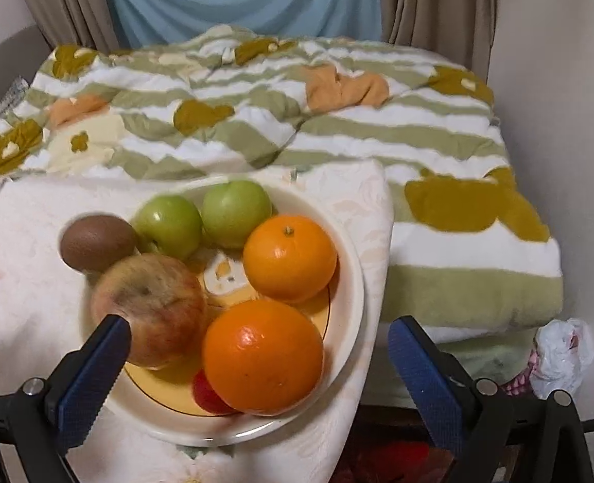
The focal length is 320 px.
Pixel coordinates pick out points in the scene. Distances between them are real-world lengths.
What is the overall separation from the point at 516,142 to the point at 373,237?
848 millimetres

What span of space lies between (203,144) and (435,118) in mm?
506

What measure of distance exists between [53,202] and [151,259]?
25.8 cm

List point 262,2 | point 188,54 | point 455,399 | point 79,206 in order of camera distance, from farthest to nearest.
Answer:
point 262,2 → point 188,54 → point 79,206 → point 455,399

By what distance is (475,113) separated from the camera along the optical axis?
2.056ft

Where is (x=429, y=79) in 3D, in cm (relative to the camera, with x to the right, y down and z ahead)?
(38.0, -43.8, 73.8)

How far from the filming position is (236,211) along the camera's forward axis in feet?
0.691

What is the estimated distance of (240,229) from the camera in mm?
212

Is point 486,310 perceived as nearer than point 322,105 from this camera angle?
Yes

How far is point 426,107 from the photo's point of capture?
0.657 metres

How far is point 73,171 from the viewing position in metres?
0.647

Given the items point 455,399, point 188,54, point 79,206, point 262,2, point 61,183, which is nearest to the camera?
point 455,399

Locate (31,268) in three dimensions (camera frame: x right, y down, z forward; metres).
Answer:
(-0.279, 0.032, 0.248)

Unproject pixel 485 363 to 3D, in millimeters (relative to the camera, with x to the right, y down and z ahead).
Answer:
(303, 190, 409)

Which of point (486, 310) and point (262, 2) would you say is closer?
point (486, 310)

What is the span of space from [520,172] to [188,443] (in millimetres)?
977

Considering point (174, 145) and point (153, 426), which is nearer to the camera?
point (153, 426)

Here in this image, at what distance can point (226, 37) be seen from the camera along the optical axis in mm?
981

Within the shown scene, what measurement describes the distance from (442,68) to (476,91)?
0.132 m

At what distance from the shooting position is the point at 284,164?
1.941 ft

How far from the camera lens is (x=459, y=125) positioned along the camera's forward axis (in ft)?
1.983

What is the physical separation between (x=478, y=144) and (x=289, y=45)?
0.705m

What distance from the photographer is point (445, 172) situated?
21.15 inches
